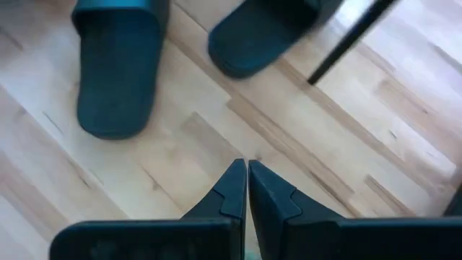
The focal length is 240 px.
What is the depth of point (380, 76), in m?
0.313
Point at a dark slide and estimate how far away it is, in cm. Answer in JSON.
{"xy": [120, 25], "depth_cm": 26.8}
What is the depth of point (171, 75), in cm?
29.1
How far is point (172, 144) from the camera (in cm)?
27.2
